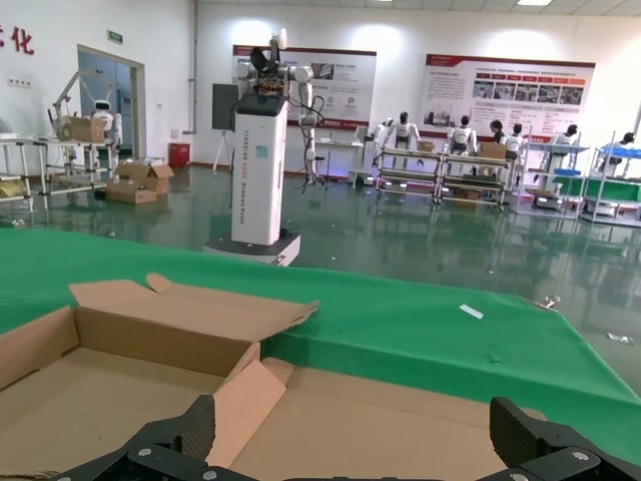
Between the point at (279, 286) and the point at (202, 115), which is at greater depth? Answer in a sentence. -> When the point at (279, 286) and the point at (202, 115) are compared by camera distance, the farther is the point at (202, 115).
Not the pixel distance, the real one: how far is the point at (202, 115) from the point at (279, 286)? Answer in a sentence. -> The 3D distance between the point at (202, 115) and the point at (279, 286) comes to 673 centimeters.
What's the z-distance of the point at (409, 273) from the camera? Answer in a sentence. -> Looking through the camera, the point at (409, 273) is about 318 centimeters away.
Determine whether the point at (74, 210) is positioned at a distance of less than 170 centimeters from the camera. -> No.
